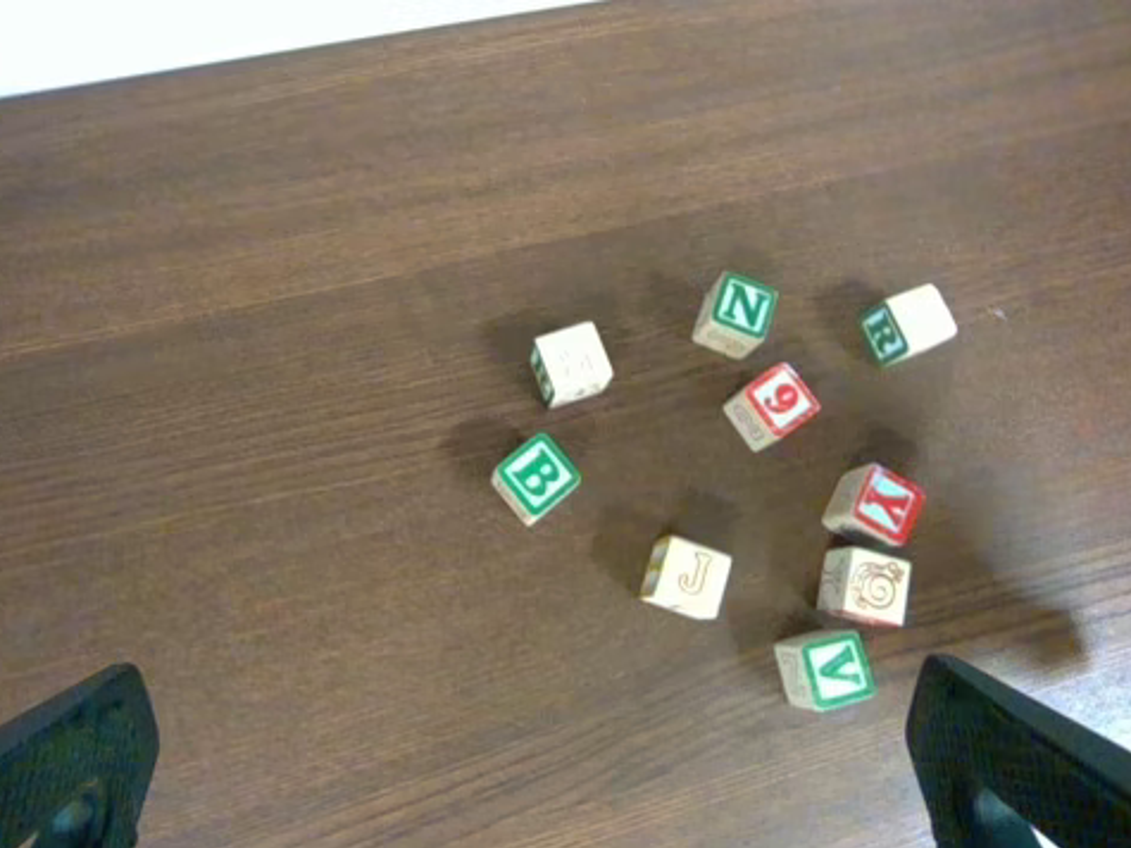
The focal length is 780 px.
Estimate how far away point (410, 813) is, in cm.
34.7
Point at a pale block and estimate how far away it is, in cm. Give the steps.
Location: (865, 580)
Edge pixels: (859, 620), (870, 552)
Apparent span = √((870 − 859)² + (620 − 552)²) = 69 px
Real span ≈ 3.3 cm
Depth = focal length × real span / apparent span = 780 × 3.3 / 69 = 37.3 cm
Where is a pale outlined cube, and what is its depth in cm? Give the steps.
Location: (686, 568)
Edge pixels: (648, 565), (722, 589)
Apparent span = √((722 − 648)² + (589 − 565)²) = 78 px
Real span ≈ 3.6 cm
Depth = focal length × real span / apparent span = 780 × 3.6 / 78 = 36.0 cm
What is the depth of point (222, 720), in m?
0.349
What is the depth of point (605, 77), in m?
0.461
